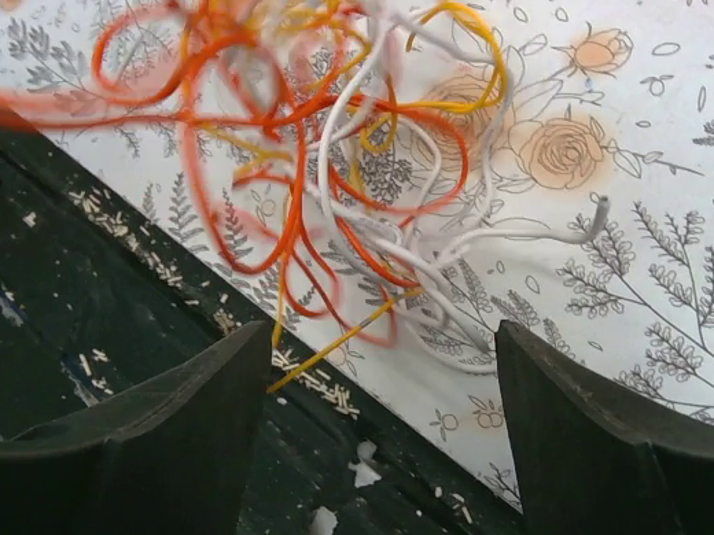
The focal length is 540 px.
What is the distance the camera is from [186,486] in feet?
0.29

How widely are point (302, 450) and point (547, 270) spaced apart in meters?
0.12

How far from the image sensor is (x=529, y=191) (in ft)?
0.63

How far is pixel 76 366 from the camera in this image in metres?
0.28

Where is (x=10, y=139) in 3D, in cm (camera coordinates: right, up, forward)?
(-21.1, 7.8, 33.8)

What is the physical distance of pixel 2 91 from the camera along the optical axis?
340mm

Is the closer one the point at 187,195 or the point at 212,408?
the point at 212,408

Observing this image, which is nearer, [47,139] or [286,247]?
[286,247]

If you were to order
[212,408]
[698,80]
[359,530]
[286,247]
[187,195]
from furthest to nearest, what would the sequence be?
[187,195], [286,247], [359,530], [698,80], [212,408]

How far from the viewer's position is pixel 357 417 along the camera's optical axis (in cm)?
21.6

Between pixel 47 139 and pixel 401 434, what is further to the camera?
pixel 47 139

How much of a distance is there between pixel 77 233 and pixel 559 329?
0.26m

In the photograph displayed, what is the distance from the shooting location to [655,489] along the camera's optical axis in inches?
2.34

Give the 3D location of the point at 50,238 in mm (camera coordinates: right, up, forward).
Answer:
(-172, 17, 310)

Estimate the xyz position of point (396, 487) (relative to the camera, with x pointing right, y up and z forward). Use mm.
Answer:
(15, -84, 204)

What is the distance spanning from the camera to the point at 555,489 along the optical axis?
0.10 meters

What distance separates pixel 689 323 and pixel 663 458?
0.421 feet

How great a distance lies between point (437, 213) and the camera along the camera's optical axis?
8.13 inches

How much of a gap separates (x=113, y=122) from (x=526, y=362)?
262mm

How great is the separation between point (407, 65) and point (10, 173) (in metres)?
0.26

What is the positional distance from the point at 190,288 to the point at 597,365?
18.7cm

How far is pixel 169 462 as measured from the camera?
0.08m

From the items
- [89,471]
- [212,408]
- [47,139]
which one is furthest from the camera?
[47,139]
